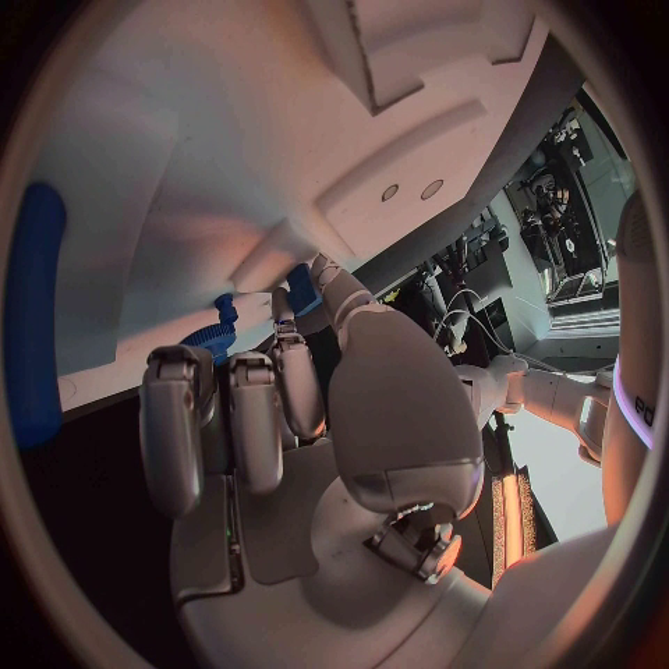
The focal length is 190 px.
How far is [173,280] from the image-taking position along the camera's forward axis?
74 millimetres

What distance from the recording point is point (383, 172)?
8.2 cm

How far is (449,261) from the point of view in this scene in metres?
0.68

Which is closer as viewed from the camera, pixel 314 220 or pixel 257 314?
pixel 314 220

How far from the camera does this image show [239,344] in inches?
9.70

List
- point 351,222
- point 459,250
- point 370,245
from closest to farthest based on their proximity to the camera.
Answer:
1. point 351,222
2. point 370,245
3. point 459,250

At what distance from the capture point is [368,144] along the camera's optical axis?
2.74 inches

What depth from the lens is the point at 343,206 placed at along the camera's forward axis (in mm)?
95

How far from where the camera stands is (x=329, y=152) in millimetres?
65

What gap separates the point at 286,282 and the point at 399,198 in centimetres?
9.8

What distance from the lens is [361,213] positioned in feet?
0.36

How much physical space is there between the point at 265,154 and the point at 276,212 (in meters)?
0.03

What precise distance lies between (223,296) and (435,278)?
1.47m

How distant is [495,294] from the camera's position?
41.32 inches

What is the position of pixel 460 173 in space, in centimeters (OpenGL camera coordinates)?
(11.1, 10.9, -11.4)

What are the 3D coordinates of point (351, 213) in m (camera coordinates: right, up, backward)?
(0.014, 0.058, -0.104)

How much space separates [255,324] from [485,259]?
1.56 metres

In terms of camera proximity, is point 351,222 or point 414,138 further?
point 351,222

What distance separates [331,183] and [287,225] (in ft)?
0.09

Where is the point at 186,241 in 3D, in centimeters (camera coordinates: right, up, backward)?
(-6.0, 3.1, -6.1)

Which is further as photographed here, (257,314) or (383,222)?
(257,314)

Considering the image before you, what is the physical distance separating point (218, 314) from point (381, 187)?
0.14m

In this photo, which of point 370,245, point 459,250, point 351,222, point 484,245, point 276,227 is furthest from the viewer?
point 484,245
